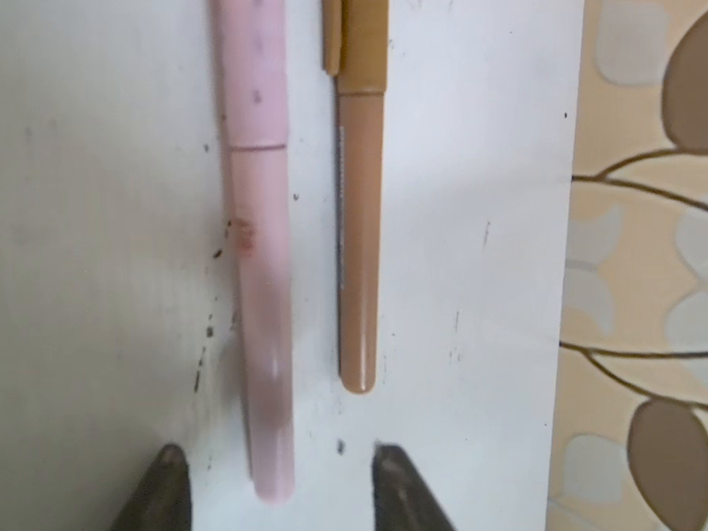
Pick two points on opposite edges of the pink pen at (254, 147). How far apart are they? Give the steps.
True size ≈ 1.2 cm
Edges: (230, 149), (285, 145)
Size in pixels = √((285 − 230)² + (149 − 145)²) = 55 px
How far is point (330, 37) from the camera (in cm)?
12.0
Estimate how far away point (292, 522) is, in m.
0.130
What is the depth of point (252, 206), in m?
0.101
